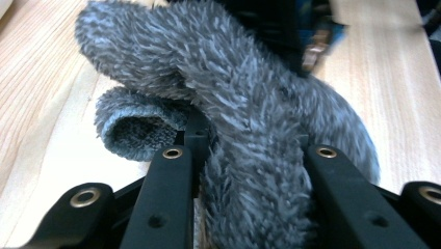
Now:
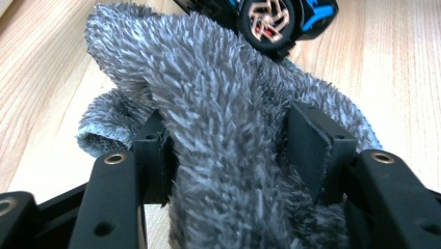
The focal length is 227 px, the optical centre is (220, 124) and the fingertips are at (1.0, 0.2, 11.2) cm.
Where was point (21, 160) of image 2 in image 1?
[11, 172]
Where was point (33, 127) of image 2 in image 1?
[23, 140]
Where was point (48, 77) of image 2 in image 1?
[35, 93]
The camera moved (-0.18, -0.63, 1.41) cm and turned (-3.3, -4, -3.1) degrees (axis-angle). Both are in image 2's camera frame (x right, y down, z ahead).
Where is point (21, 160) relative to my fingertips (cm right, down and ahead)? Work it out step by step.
Same point in image 1: (11, 172)
Lens distortion: small
Corrected for the turn = (11, 172) rotated by (3.3, 4, 3.1) degrees = (38, 146)
Parallax in x = 38 - 21 = 17 px
Pixels from centre = 38 - 220 = -182 px
Depth = (focal length * move right - pixels from centre * move ahead) / parallax = (227 * (-0.18) - (-182) * 1.41) / 17 = (-40.86 - (-256.62)) / 17 = 215.76 / 17 = 12.7 cm
Right of the camera: about -11.3 cm
Down from the camera: about 2.0 cm
Offset = (right, down, depth) - fingertips = (-11.3, 2.0, 12.7) - (1.0, 0.2, 11.2) = (-12.3, 1.8, 1.5) cm
Would the fingertips close on that exact spot? no
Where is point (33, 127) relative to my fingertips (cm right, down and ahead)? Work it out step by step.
Same point in image 1: (23, 140)
Lens distortion: small
Corrected for the turn = (23, 140) rotated by (3.3, 4, 3.1) degrees = (49, 117)
Parallax in x = 49 - 33 = 16 px
Pixels from centre = 49 - 220 = -171 px
Depth = (focal length * move right - pixels from centre * move ahead) / parallax = (227 * (-0.18) - (-171) * 1.41) / 16 = (-40.86 - (-241.11)) / 16 = 200.25 / 16 = 12.5 cm
Right of the camera = (x - centre x) * depth / focal length = (33 - 220) * 12.5 / 227 = -10.3 cm
Down from the camera = (y - centre y) * depth / focal length = (127 - 124) * 12.5 / 227 = 0.2 cm
Offset = (right, down, depth) - fingertips = (-10.3, 0.2, 12.5) - (1.0, 0.2, 11.2) = (-11.3, 0.0, 1.3) cm
Would the fingertips close on that exact spot? no
